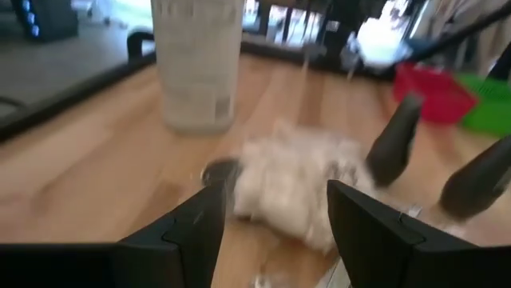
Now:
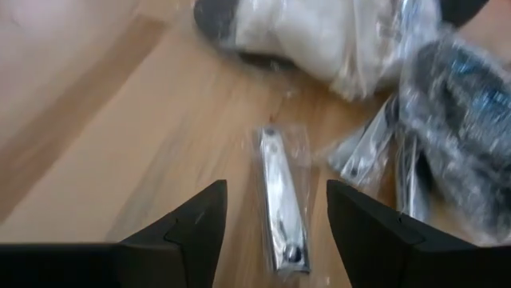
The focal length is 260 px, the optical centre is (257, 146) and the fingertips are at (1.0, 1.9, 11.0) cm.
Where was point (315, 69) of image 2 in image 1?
[291, 232]
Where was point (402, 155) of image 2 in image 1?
out of view
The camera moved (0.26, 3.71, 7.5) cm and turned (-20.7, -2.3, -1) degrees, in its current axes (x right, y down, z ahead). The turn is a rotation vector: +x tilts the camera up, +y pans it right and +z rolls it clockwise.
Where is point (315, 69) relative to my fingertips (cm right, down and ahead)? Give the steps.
In image 1: (291, 232)
Lens distortion: small
Corrected for the turn = (291, 232) rotated by (20.7, 2.3, 1) degrees = (299, 136)
Parallax in y = 136 − 69 = 67 px
Pixels from centre = 136 − 146 = -10 px
Depth = (focal length × move down − pixels from centre × move ahead) ÷ parallax = (260 × 3.71 − (-10) × 7.5) ÷ 67 = (964.6 − (-75)) ÷ 67 = 1039.6 ÷ 67 = 15.5 cm
Right of the camera = (x − centre x) × depth ÷ focal length = (315 − 257) × 15.5 ÷ 260 = 3.5 cm
Down from the camera = (y − centre y) × depth ÷ focal length = (69 − 146) × 15.5 ÷ 260 = -4.6 cm
From the fingertips = (right, down, depth) − fingertips = (3.5, -4.6, 15.5) − (1.0, 1.9, 11.0) = (2.5, -6.5, 4.5) cm
Between the fingers? no
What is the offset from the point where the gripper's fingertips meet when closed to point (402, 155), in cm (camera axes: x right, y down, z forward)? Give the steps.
In image 1: out of view, so can't triangulate
Estimated depth ≈ 14.7 cm
Right of the camera = (x − centre x) × depth ÷ focal length = (402 − 257) × 14.7 ÷ 260 = 8.2 cm
Down from the camera = (y − centre y) × depth ÷ focal length = (155 − 146) × 14.7 ÷ 260 = 0.5 cm
From the fingertips = (right, down, depth) − fingertips = (8.2, 0.5, 14.7) − (1.0, 1.9, 11.0) = (7.2, -1.4, 3.7) cm
Between the fingers? no
